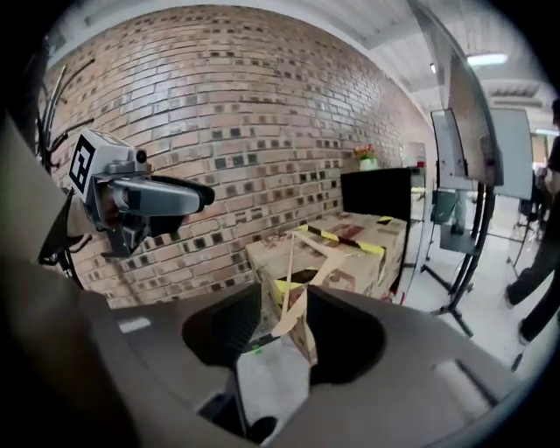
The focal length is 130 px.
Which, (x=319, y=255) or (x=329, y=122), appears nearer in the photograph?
(x=319, y=255)

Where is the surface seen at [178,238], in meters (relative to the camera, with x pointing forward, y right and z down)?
(0.460, -0.419, 0.070)

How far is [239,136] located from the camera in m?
0.48

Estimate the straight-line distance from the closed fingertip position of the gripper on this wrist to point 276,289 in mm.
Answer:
237

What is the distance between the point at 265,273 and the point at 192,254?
358 millimetres

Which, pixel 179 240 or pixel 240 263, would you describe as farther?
pixel 240 263

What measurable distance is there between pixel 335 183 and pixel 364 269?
0.58 metres

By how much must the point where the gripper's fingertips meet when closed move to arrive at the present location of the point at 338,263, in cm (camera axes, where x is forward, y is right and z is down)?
(21.1, 15.4, 5.7)

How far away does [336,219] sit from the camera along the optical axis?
0.65 m

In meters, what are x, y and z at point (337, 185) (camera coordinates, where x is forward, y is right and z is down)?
(0.740, 0.335, -0.216)

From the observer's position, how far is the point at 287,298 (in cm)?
26.1

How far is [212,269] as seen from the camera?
21.30 inches

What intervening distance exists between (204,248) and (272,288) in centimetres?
35.5

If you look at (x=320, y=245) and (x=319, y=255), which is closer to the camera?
(x=319, y=255)

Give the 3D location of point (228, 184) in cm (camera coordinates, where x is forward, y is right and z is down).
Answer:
(50.7, -21.1, -15.1)

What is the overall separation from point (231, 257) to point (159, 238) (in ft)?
1.05

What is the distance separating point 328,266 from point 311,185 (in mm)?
462

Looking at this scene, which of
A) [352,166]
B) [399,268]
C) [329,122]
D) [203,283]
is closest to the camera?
[399,268]

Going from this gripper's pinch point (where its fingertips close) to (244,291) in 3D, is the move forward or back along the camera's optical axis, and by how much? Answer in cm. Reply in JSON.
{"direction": "back", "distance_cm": 2.5}

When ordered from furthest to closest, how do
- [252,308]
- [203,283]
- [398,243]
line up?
[203,283]
[398,243]
[252,308]

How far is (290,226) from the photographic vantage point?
0.66 metres

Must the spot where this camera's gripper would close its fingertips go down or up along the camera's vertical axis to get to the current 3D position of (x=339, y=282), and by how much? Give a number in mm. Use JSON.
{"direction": "down", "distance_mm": 78}

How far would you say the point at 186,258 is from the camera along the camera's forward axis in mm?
486

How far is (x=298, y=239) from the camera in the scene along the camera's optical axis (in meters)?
0.51

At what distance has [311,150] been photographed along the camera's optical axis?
63.0 cm

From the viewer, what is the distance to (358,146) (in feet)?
2.53

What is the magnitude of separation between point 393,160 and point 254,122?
1.36 meters
